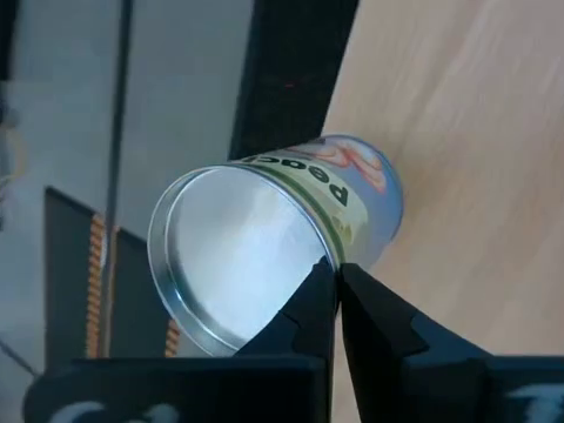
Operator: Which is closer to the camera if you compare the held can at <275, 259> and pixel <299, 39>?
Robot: Pretty sure it's the held can at <275, 259>.
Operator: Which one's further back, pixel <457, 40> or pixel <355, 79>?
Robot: pixel <355, 79>
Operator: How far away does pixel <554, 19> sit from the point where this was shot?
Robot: I'd estimate 168 millimeters.
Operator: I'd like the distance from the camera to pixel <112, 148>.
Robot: Its depth is about 1820 millimeters.
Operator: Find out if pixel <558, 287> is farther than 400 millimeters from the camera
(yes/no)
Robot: no
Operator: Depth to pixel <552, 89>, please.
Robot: Estimated at 174 millimeters.
